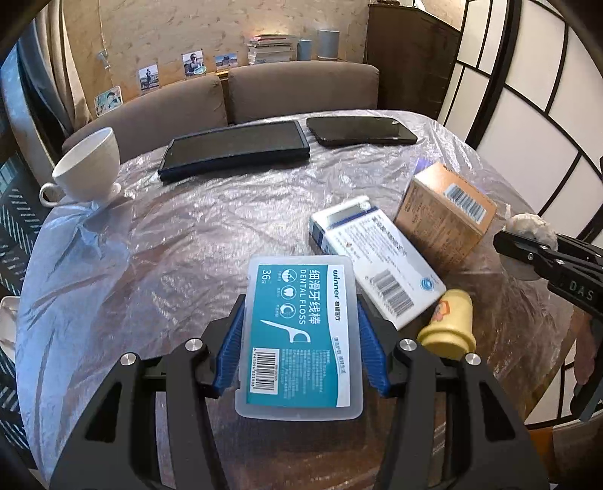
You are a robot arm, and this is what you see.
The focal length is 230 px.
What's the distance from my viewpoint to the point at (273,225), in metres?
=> 0.172 m
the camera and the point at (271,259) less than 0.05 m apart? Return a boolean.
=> false
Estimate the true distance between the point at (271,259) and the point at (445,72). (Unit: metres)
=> 1.815 m
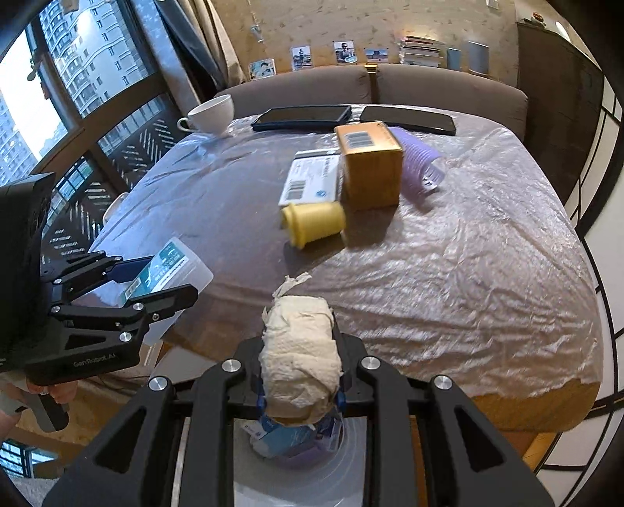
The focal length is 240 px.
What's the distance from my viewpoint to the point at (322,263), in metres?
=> 0.181 m
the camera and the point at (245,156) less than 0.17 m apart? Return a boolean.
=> false
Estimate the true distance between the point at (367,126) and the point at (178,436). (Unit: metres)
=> 0.238 m
